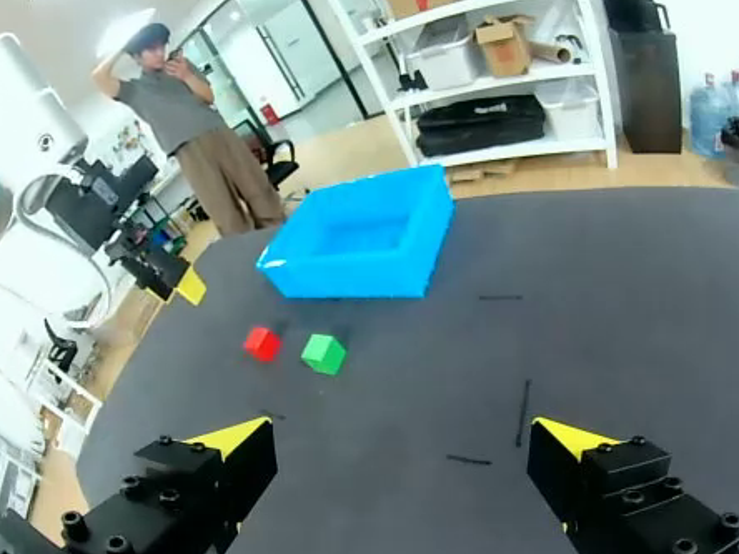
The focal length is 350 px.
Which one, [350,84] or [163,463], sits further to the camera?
[350,84]

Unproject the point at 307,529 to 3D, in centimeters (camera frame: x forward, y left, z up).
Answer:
(24.7, 6.2, -21.8)

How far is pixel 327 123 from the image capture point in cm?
382.8

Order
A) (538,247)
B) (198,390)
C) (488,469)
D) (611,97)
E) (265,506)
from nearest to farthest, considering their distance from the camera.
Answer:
1. (488,469)
2. (265,506)
3. (538,247)
4. (198,390)
5. (611,97)

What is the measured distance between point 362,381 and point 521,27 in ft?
5.523

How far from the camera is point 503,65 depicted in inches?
50.54

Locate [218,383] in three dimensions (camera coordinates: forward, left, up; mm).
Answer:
(447, 214, -143)

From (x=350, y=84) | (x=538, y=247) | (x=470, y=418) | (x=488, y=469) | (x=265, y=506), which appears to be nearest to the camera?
(x=488, y=469)

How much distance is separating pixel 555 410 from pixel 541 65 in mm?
1646

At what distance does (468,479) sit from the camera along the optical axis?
8.81 inches

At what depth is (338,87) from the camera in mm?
3484

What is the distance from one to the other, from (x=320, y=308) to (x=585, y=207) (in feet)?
1.170

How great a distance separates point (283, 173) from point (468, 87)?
1.241 metres

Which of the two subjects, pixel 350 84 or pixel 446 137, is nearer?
pixel 446 137

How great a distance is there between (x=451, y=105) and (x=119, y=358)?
3255 millimetres

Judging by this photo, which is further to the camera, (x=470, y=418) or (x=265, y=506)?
(x=265, y=506)

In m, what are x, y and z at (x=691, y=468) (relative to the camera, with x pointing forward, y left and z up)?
(0.137, -0.217, -0.129)

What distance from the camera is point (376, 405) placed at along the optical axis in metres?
0.312

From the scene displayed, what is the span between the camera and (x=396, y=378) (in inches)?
12.76

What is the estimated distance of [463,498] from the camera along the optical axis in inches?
8.46

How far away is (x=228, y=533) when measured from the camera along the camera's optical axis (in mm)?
69

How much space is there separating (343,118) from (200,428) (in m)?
3.868

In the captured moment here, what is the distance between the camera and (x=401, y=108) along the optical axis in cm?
196.1
